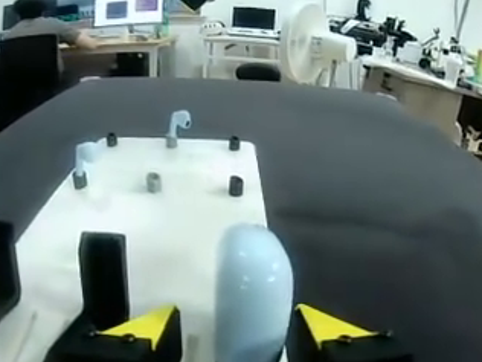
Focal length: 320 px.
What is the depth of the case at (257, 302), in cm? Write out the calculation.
True size ≈ 2.2 cm
Edge pixels: (214, 302), (292, 302)
Apparent size = 292 − 214 = 78 px
Distance = focal length × true size ÷ apparent size = 320 × 2.2 ÷ 78 = 9.0 cm
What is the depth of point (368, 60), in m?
1.492
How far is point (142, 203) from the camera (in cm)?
21.5
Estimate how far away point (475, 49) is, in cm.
225.2
